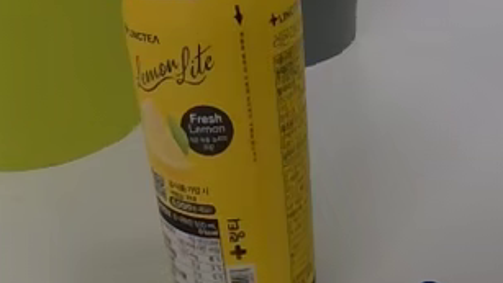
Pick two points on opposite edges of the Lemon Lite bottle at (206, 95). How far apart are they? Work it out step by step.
Real size ≈ 5.8 cm
Opposite edges: (140, 102), (303, 86)
Apparent size = √((303 - 140)² + (102 - 86)²) = 164 px
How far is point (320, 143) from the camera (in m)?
0.42
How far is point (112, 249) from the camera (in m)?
0.36
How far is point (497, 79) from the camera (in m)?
0.47
